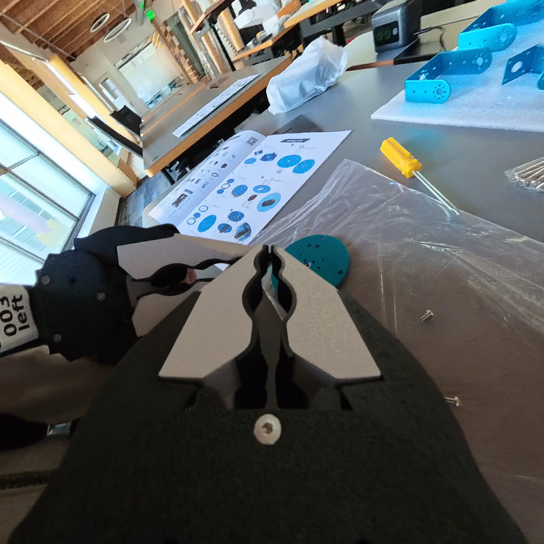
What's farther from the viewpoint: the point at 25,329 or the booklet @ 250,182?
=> the booklet @ 250,182
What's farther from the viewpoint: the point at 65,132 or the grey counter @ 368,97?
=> the point at 65,132
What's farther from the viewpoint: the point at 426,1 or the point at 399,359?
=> the point at 426,1
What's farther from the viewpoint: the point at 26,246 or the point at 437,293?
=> the point at 26,246
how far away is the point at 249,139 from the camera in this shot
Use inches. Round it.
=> 19 inches
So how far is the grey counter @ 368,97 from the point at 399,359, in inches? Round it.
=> 18 inches
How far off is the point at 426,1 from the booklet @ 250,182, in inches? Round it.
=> 75 inches
